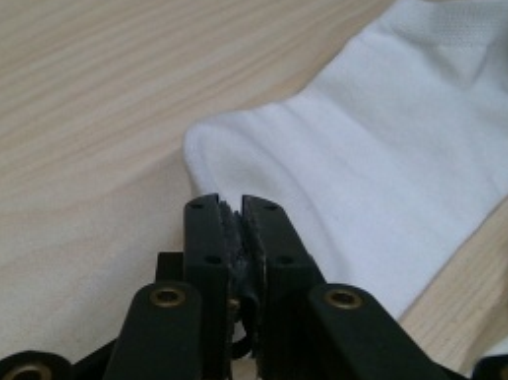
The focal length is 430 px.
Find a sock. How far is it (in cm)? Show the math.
Position in the image: (428, 123)
Endpoints: (337, 58), (453, 250)
Apparent size = √((453 - 337)² + (250 - 58)²) = 224 px
Actual size ≈ 8.7 cm
Depth = focal length × actual size / apparent size = 430 × 8.7 / 224 = 16.7 cm
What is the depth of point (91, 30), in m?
0.183
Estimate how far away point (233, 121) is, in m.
0.155
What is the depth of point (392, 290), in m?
0.124
